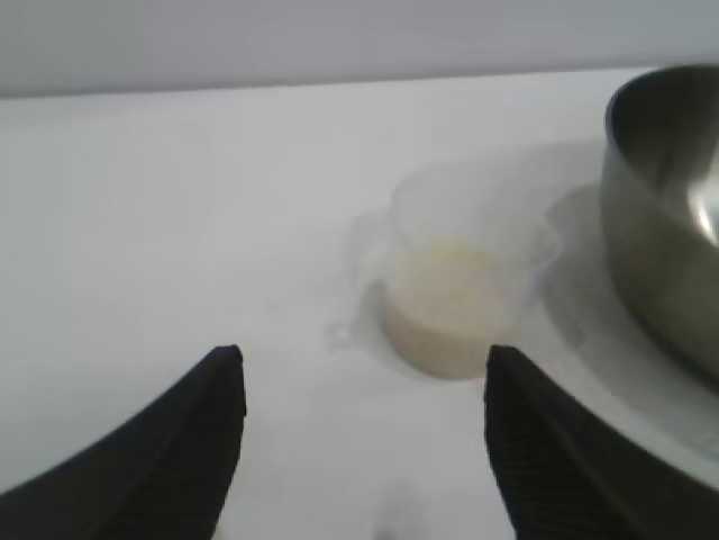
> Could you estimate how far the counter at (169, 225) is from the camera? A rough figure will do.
approx. 32 cm
